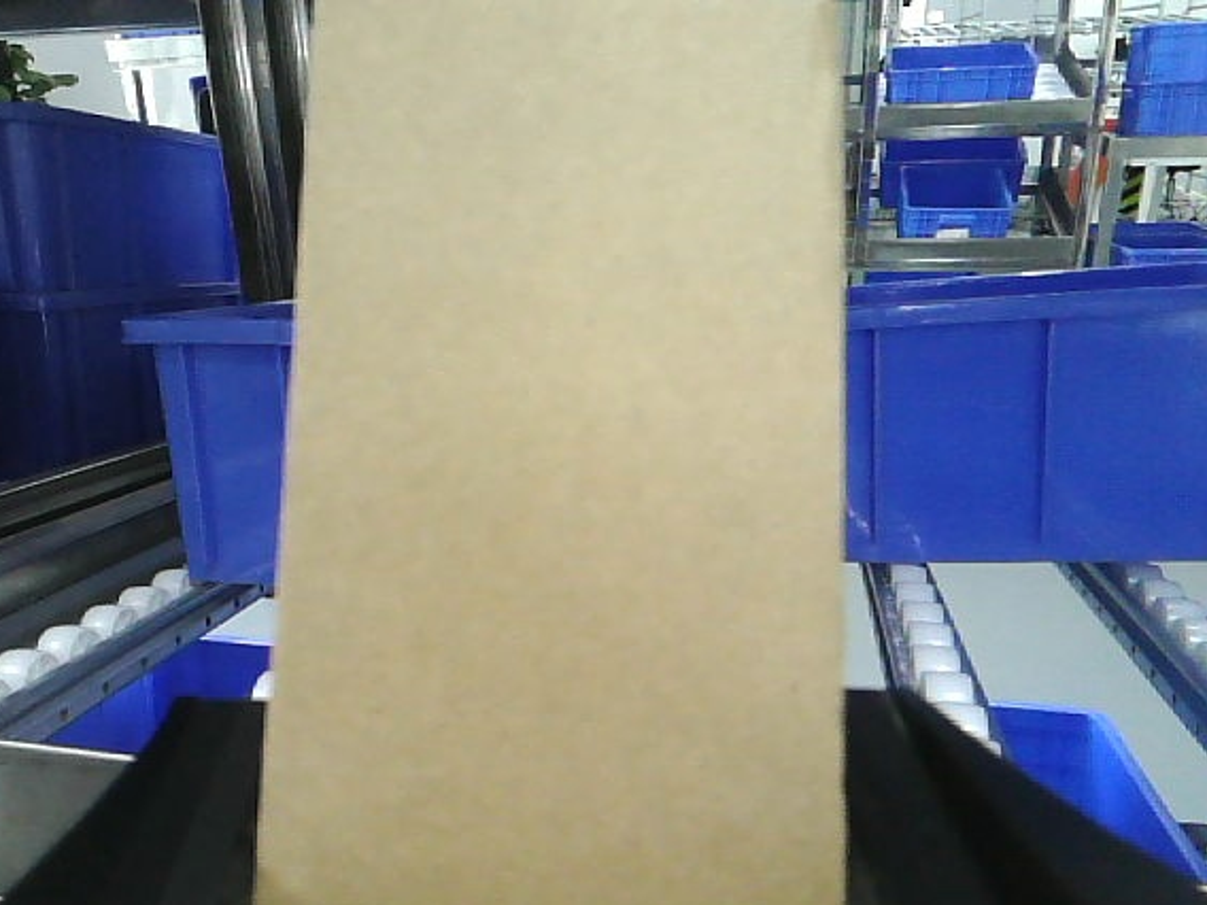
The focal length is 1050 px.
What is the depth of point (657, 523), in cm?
8.2
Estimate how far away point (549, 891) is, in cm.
8.4
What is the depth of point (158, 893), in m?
0.07
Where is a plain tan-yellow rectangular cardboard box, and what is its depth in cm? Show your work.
Position in the image: (555, 765)
Opposite edges: (287, 509), (840, 509)
Apparent span = 840 − 287 = 553 px
Real span ≈ 4.4 cm
Distance = focal length × real span ÷ apparent span = 1050 × 4.4 ÷ 553 = 8.4 cm
